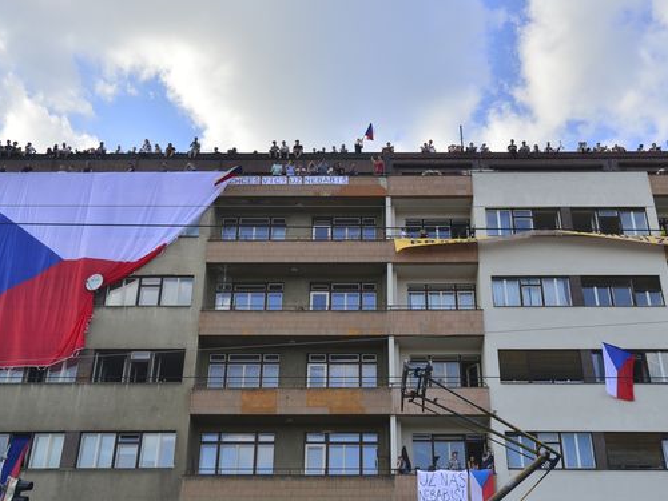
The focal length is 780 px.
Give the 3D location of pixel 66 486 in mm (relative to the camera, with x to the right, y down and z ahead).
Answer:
(-11224, 9917, 32983)

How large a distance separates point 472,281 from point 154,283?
1567 centimetres

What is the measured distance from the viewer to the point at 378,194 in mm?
39749

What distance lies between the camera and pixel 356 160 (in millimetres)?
43122

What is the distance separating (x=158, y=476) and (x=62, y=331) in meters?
8.24

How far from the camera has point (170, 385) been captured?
34999mm

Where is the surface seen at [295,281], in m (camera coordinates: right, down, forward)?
(-1.93, 1.56, 39.56)

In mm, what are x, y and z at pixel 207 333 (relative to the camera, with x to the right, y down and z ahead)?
(-5835, 3834, 36162)

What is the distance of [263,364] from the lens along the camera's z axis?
37305mm

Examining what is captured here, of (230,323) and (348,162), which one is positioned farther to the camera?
(348,162)

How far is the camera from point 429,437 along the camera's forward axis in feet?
115

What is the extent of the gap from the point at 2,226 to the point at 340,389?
18.7 m

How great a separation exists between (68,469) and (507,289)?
2119cm

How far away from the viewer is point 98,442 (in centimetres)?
3413

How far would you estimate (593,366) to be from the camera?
3468cm

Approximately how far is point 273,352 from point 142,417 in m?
6.78

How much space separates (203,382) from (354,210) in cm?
1189

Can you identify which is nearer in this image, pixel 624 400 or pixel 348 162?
pixel 624 400

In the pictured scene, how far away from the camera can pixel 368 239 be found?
1534 inches

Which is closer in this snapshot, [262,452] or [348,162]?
[262,452]

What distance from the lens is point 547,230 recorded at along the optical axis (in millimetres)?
38201
